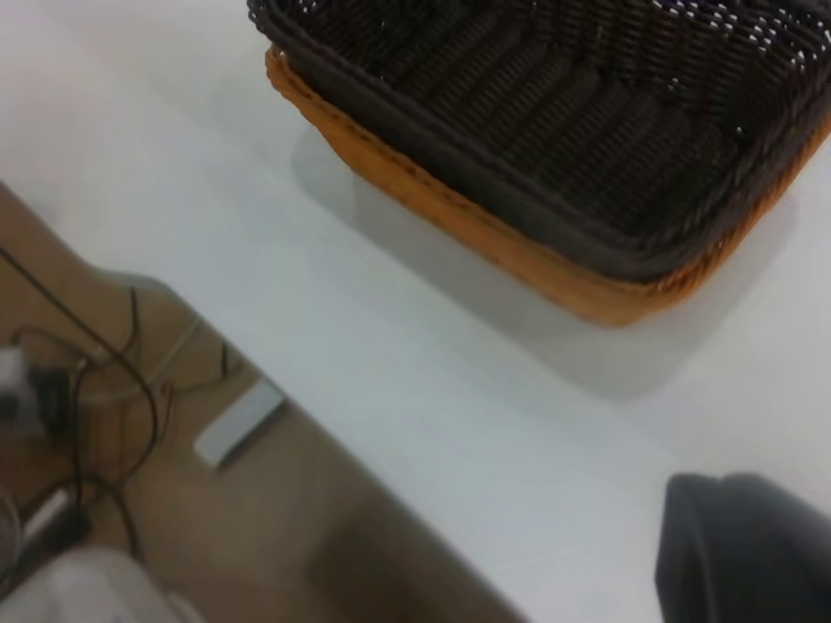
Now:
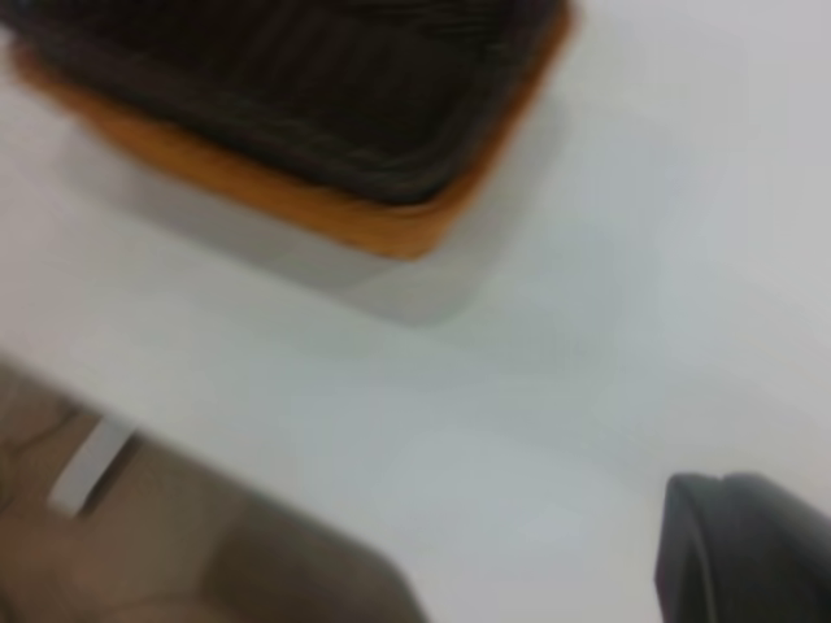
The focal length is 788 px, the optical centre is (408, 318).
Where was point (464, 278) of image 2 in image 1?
[661, 360]
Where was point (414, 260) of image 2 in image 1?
[613, 329]
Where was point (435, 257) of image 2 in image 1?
[635, 331]
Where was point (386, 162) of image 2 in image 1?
[618, 237]
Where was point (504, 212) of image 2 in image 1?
[718, 301]
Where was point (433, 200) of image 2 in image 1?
[655, 283]
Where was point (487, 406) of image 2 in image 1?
[658, 499]
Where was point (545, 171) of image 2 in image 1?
[773, 269]
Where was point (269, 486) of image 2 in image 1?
[423, 517]
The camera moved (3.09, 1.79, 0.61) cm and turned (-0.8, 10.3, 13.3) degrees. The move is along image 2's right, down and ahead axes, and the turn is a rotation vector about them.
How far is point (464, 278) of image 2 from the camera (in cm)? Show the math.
Same point in image 1: (661, 360)
Lens distortion: small
Without the rotation = (661, 360) rotated by (0.8, -10.3, -13.3) degrees = (514, 307)
Parallax in x = 514 − 464 = 50 px
Pixels from centre = 514 − 408 = 106 px
Depth = (focal length × move right − pixels from centre × move ahead) / parallax = (788 × 3.09 − 106 × 0.61) / 50 = (2434.92 − 64.66) / 50 = 2370.26 / 50 = 47.4 cm
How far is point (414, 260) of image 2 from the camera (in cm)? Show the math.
Same point in image 1: (613, 329)
Lens distortion: small
Without the rotation = (613, 329) rotated by (0.8, -10.3, -13.3) degrees = (464, 288)
Parallax in x = 464 − 414 = 50 px
Pixels from centre = 464 − 408 = 56 px
Depth = (focal length × move right − pixels from centre × move ahead) / parallax = (788 × 3.09 − 56 × 0.61) / 50 = (2434.92 − 34.16) / 50 = 2400.76 / 50 = 48.0 cm
